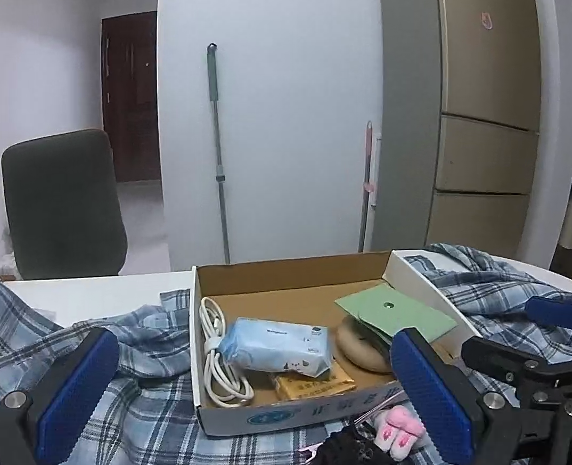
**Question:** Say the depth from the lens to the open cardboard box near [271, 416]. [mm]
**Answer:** It's about 193 mm away.

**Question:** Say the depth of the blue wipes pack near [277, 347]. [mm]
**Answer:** It's about 226 mm away.

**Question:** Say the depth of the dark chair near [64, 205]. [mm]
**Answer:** It's about 808 mm away.

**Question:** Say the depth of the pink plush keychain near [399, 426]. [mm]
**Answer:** It's about 180 mm away.

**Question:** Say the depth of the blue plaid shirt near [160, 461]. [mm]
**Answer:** It's about 170 mm away.

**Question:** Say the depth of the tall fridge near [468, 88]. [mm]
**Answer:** It's about 858 mm away.

